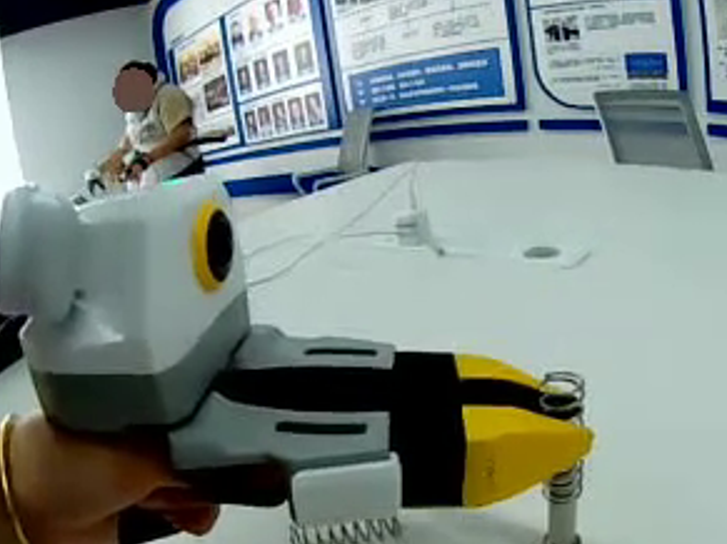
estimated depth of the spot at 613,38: 1.869 m
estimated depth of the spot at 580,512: 0.201 m
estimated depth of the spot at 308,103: 3.304 m
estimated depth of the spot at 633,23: 1.781 m
